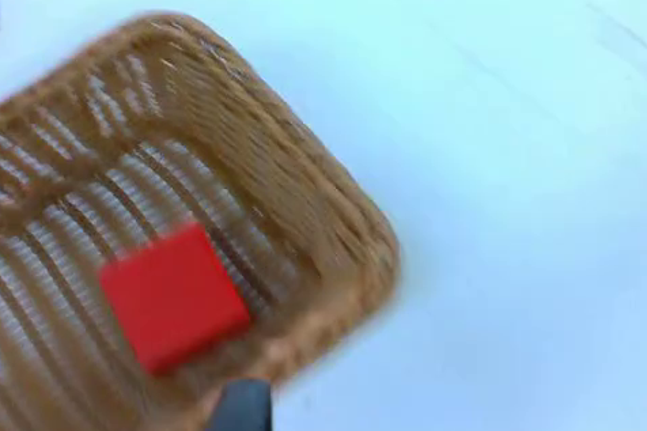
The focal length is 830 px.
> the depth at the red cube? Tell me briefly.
Estimated at 43.3 centimeters.
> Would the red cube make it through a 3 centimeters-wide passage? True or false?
false
